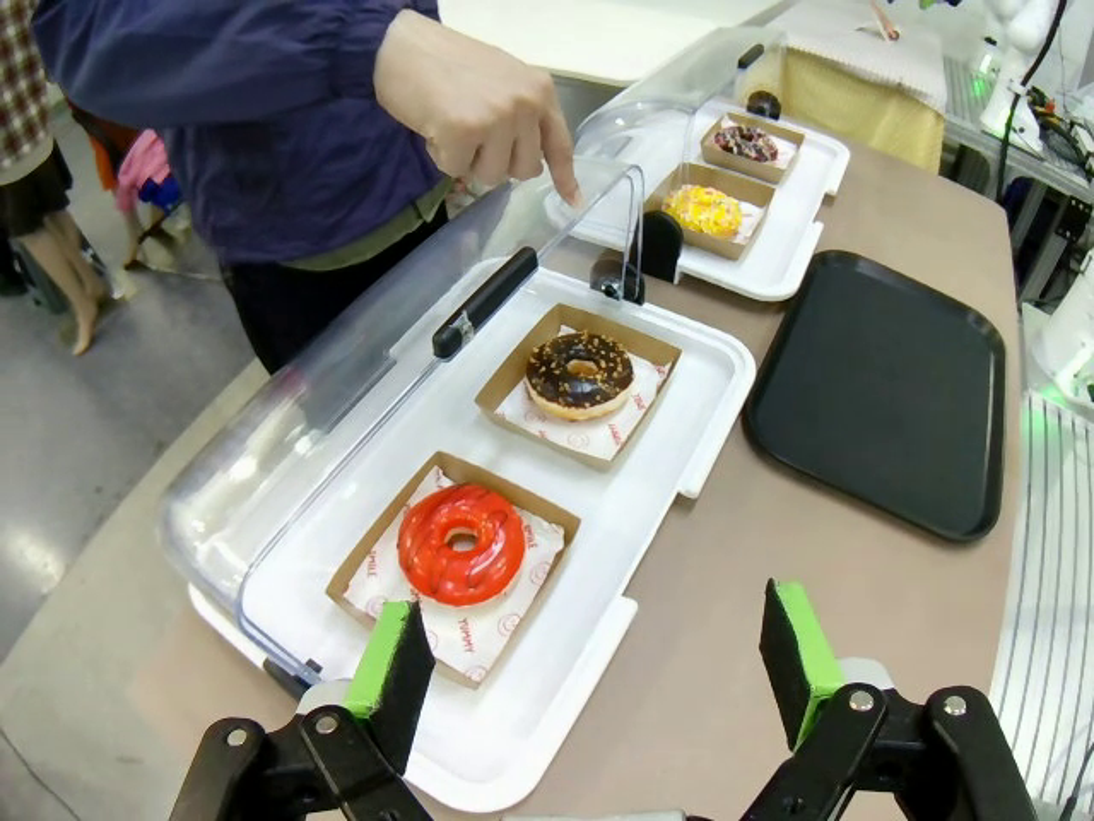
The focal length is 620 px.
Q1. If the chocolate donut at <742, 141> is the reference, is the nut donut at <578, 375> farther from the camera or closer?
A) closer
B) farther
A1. A)

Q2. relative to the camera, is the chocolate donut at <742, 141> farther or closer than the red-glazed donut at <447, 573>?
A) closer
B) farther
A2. B)

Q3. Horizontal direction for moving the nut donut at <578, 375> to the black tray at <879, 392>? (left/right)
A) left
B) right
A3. B)

